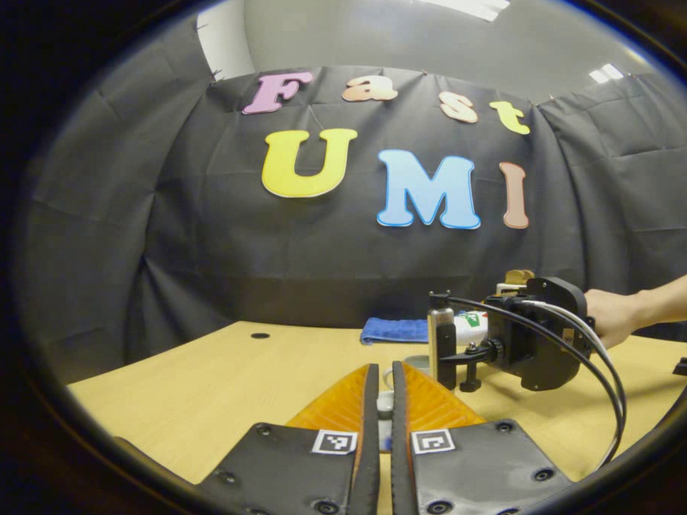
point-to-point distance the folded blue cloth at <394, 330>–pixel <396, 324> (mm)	69
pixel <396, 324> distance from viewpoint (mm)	750
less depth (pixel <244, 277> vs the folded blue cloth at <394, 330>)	folded blue cloth at <394, 330>
